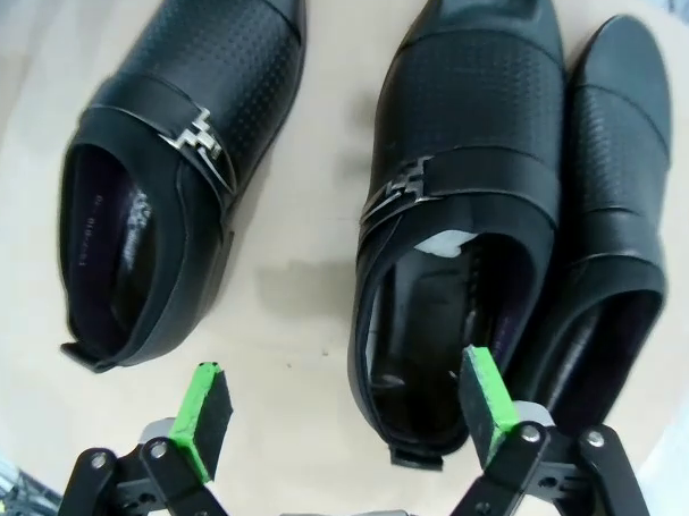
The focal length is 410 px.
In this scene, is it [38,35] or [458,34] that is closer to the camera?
[458,34]

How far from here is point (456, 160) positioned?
0.151 m

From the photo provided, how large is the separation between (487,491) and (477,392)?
0.043 m

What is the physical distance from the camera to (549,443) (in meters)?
0.085

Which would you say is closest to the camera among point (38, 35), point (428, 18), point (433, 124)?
point (433, 124)

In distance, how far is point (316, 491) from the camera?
0.932 feet

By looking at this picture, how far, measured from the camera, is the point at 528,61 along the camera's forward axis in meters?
0.168

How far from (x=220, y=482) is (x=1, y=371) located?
0.827 ft

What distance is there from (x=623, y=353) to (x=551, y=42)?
161mm

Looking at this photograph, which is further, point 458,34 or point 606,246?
point 458,34

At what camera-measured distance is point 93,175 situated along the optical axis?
16.6 centimetres

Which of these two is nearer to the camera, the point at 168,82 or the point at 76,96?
the point at 168,82

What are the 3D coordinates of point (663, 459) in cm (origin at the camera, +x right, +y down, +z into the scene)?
(29.1, 17.9, 25.8)

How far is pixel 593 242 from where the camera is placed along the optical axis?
5.79 inches

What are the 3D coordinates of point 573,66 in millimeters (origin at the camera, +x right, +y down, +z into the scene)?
(136, -115, 199)

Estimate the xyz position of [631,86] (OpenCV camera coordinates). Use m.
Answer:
(0.157, -0.095, 0.172)

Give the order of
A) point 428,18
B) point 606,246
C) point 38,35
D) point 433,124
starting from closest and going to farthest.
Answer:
point 606,246, point 433,124, point 428,18, point 38,35

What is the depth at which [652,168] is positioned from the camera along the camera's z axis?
0.170 meters

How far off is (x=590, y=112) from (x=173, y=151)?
0.197 meters

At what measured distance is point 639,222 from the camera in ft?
0.475

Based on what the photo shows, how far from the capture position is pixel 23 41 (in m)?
0.225

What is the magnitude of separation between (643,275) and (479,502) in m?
0.120

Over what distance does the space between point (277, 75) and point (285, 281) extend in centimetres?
12.1
